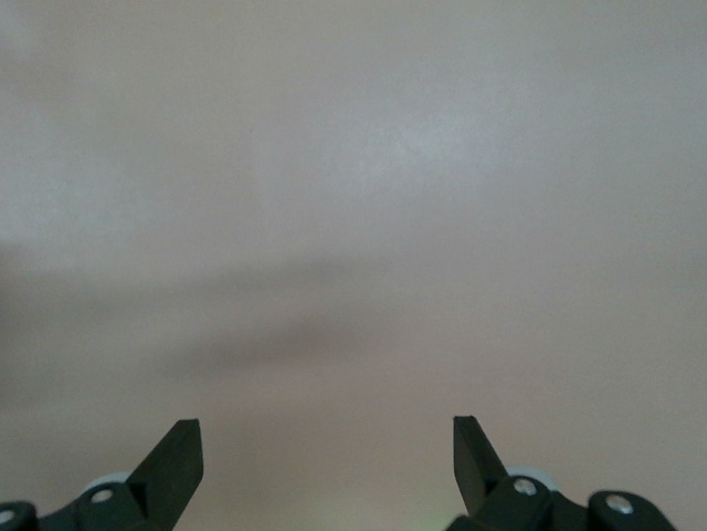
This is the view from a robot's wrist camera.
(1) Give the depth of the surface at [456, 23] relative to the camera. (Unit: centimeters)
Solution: I'd say 55 centimeters.
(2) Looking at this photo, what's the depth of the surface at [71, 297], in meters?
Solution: Roughly 0.61 meters.
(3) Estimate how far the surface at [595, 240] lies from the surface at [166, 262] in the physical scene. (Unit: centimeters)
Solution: It comes to 61 centimeters.
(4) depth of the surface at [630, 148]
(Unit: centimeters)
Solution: 58 centimeters or so.
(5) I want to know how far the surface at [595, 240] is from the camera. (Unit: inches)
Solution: Roughly 24 inches.
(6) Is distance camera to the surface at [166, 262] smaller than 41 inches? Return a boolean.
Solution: true
